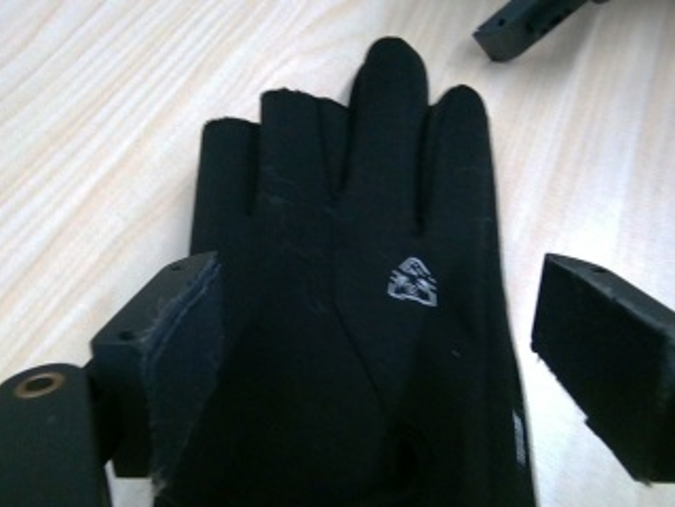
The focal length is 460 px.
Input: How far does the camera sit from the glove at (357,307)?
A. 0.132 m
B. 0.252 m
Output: A. 0.132 m
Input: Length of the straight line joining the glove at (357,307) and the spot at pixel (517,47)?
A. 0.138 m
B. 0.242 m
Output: A. 0.138 m
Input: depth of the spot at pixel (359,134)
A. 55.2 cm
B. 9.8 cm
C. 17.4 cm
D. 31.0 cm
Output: C. 17.4 cm
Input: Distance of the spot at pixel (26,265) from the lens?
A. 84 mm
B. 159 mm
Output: B. 159 mm
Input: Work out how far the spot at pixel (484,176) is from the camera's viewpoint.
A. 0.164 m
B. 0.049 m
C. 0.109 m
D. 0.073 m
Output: A. 0.164 m
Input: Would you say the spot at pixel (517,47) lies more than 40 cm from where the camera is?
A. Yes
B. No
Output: B. No
